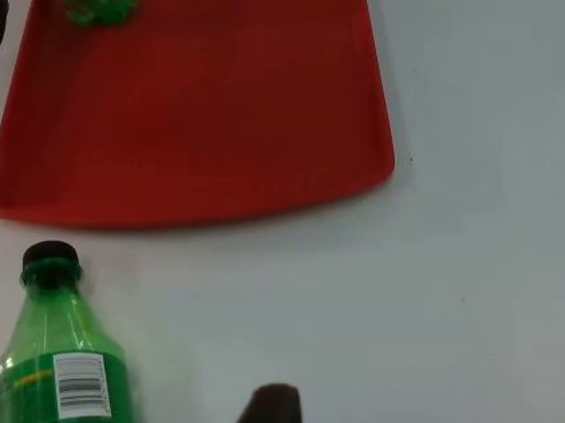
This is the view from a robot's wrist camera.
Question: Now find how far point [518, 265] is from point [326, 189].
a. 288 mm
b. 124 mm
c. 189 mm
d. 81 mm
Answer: b. 124 mm

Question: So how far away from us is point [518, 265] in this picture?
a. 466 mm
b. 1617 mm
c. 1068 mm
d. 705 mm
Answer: a. 466 mm

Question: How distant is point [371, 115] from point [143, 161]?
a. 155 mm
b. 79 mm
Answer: a. 155 mm

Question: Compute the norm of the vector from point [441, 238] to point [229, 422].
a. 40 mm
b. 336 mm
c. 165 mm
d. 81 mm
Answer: c. 165 mm

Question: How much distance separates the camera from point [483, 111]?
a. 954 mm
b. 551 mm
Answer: b. 551 mm

